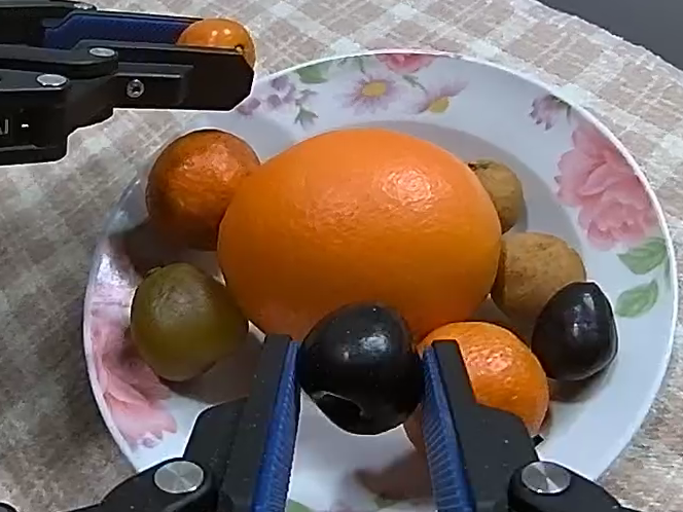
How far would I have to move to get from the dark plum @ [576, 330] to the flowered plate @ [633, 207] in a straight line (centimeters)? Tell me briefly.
The distance is about 5.5 centimetres.
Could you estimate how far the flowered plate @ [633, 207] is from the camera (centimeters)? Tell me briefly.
Roughly 18.2 centimetres.
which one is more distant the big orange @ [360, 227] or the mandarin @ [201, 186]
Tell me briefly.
That's the mandarin.
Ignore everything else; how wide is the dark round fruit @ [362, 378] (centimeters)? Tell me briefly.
2.1 centimetres wide.
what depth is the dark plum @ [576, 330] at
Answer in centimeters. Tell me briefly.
The camera is 14.8 centimetres from the dark plum @ [576, 330].
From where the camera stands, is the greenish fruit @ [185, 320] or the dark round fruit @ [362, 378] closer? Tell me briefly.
The dark round fruit is closer to the camera.
